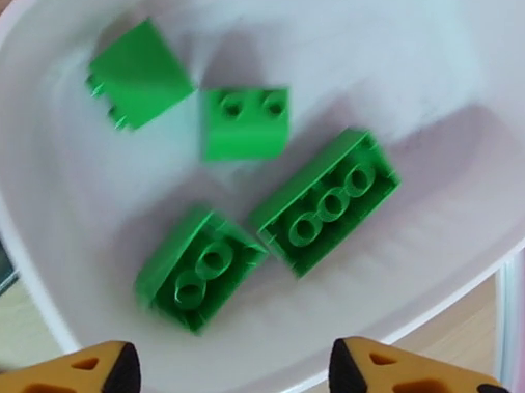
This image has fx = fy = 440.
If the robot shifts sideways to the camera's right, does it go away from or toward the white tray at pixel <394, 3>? toward
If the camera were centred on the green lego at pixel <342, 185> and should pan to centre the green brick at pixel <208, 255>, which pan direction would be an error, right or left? right
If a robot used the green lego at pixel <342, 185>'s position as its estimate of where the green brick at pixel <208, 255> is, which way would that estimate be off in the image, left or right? right
